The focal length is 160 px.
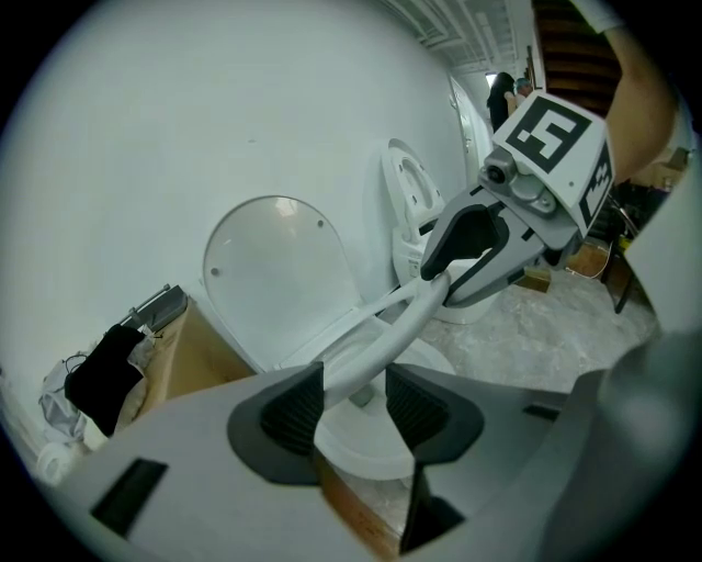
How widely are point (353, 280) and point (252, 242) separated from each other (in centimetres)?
31.8

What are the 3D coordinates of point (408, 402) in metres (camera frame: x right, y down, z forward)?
(0.029, 0.063, 0.072)

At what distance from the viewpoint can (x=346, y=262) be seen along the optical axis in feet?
1.66

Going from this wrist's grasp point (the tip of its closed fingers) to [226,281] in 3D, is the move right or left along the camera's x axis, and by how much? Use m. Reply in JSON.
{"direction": "left", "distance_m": 0.277}

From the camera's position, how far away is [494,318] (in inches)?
31.95

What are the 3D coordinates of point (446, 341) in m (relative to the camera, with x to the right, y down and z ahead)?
(0.525, 0.335, 0.807)

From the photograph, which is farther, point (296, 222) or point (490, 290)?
point (296, 222)

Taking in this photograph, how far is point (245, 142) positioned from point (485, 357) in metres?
1.38

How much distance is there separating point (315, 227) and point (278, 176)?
0.32 m

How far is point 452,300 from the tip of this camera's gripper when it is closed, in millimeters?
94

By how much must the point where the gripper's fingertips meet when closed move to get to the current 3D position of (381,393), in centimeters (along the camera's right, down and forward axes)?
(9.8, 34.9, 41.1)

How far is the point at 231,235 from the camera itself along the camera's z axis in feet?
0.99

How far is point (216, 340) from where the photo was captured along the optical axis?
42.5cm

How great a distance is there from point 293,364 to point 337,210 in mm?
646

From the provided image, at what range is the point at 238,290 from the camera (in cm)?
32.7

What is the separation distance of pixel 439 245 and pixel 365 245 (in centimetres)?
75.2

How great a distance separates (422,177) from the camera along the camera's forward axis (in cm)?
85.0

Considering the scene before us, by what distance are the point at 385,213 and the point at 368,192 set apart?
0.601 feet

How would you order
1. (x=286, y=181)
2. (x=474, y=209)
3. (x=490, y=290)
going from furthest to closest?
(x=286, y=181)
(x=474, y=209)
(x=490, y=290)

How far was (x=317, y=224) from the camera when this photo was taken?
42.3 centimetres

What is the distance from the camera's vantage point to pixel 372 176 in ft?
2.66

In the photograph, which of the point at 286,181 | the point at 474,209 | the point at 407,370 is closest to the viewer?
the point at 407,370

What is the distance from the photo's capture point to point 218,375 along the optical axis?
312 mm

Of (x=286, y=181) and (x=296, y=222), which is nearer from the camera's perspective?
(x=296, y=222)

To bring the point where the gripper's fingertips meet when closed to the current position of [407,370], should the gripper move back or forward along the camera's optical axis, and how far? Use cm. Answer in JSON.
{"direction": "back", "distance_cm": 2.6}

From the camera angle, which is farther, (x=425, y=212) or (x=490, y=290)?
(x=425, y=212)

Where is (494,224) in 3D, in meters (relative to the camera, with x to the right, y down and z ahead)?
(0.136, -0.054, 0.124)
